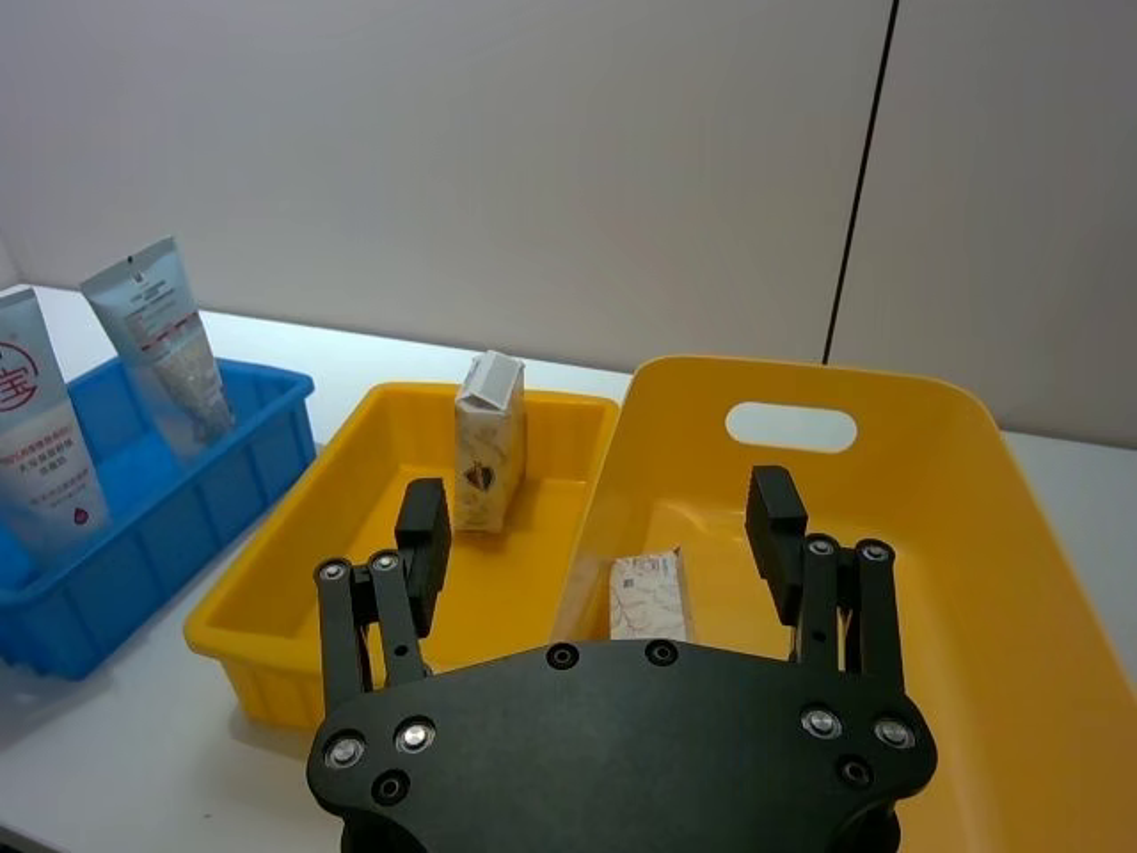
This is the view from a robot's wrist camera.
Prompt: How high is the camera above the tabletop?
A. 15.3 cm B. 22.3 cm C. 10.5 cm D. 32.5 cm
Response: D.

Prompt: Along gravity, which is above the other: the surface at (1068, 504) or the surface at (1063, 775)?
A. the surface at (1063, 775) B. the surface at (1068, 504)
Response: A.

